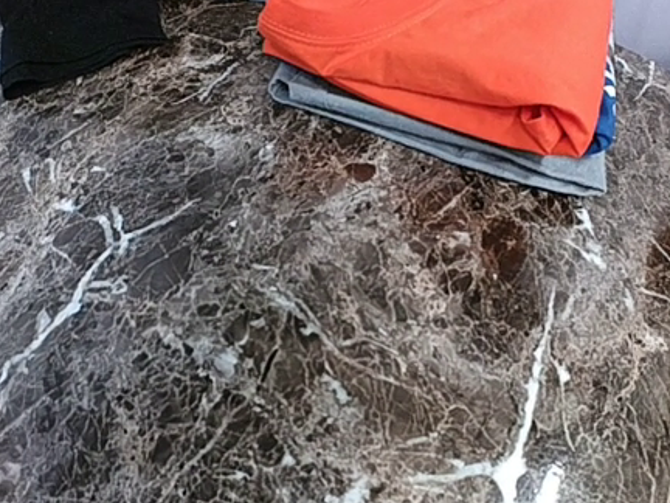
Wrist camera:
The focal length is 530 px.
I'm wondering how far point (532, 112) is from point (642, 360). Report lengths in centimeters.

13.9 centimeters

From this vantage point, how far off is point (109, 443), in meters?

0.200 meters

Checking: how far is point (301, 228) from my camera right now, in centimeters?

27.3 centimeters

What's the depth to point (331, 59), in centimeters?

28.6 centimeters

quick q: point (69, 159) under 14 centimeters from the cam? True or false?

false

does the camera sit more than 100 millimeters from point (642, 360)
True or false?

true

